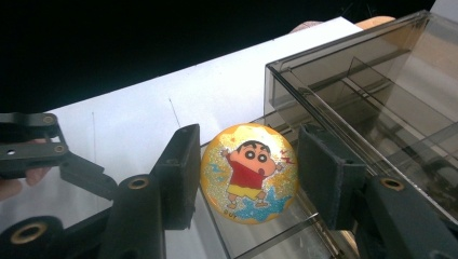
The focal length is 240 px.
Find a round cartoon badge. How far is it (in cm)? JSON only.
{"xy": [248, 169], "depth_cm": 8.3}
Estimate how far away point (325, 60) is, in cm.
15.5
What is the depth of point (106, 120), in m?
0.282
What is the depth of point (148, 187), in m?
0.066
